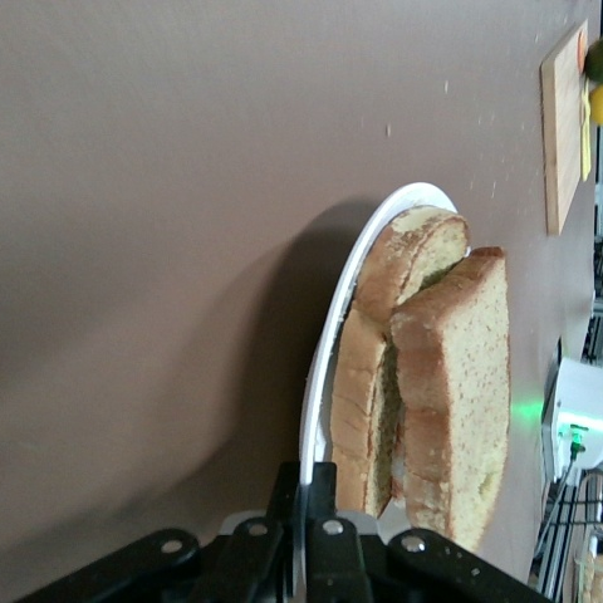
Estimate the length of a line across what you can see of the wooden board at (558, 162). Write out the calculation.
True size ≈ 27.8 cm
Edges: (555, 234), (564, 37)
Apparent size = √((564 - 555)² + (234 - 37)²) = 197 px
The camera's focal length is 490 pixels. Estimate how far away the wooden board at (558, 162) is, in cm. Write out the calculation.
Distance from the camera = focal length · true size / apparent size = 490 · 27.8 / 197 = 69.1 cm
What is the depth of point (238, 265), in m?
0.172
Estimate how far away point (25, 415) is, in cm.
11.5
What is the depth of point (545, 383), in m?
0.773
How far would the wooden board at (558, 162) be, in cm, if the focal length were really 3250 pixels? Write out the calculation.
Distance from the camera = focal length · true size / apparent size = 3250 · 27.8 / 197 = 458.6 cm
